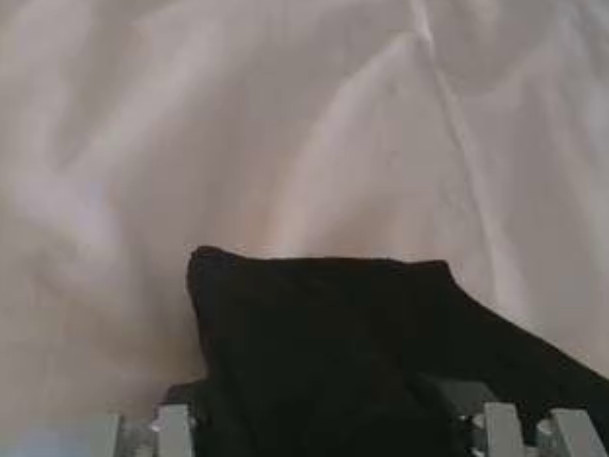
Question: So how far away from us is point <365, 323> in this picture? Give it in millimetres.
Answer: 243 millimetres

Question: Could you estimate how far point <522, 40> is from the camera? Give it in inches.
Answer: 26.4 inches

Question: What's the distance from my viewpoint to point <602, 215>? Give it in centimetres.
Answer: 42.7 centimetres

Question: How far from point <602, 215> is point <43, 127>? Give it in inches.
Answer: 12.2 inches

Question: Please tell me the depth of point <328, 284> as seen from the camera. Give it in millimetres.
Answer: 247 millimetres

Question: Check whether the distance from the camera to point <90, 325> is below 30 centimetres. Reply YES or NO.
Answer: YES

